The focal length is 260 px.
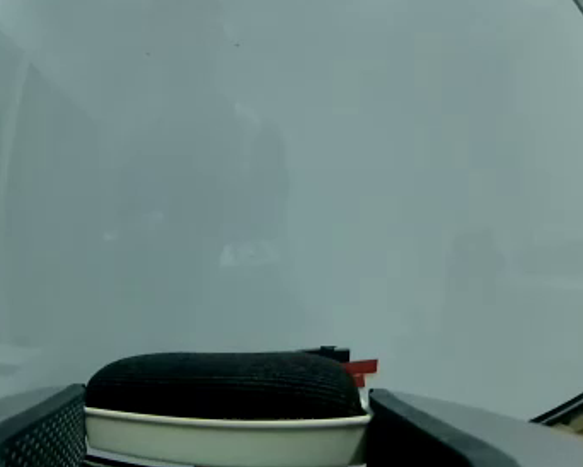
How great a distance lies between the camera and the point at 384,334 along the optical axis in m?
0.151

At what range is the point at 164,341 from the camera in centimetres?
13.8

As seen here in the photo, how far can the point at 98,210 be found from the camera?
0.146 m

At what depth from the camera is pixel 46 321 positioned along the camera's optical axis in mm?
130

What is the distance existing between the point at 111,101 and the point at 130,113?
0.024 meters

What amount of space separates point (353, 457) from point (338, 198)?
0.430 ft

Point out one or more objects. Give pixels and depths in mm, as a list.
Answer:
- eraser (224,392): 70 mm

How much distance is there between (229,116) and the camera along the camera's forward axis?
0.162 meters

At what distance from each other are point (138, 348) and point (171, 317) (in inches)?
1.30

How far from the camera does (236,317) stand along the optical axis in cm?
14.5

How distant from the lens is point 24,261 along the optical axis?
135mm

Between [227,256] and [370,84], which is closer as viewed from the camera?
[227,256]

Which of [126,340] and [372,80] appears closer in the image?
[126,340]

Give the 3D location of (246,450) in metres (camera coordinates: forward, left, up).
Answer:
(0.066, 0.011, -0.071)

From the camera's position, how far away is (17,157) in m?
0.147

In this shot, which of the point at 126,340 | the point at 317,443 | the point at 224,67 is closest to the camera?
the point at 317,443

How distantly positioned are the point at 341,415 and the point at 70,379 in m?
0.192

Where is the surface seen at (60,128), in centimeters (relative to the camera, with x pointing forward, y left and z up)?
(15.3, 17.9, 9.5)
